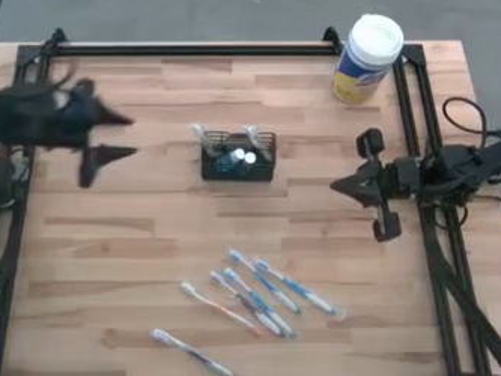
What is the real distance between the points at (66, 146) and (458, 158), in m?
0.623
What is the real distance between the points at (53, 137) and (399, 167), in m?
0.549
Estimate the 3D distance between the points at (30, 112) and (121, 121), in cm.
19.3
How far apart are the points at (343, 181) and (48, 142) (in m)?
0.489
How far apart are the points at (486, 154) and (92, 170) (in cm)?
67.0
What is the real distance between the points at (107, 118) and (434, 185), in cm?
57.0
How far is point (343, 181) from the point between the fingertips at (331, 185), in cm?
2.1
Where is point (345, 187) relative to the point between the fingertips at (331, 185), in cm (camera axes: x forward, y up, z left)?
-0.7, -0.2, -2.1
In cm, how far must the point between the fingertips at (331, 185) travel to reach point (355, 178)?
4.3
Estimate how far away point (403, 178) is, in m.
0.755
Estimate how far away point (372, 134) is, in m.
0.830
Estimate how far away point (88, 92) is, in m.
0.806
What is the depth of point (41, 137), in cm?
75.7
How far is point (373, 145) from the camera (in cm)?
82.3
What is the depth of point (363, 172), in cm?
81.6
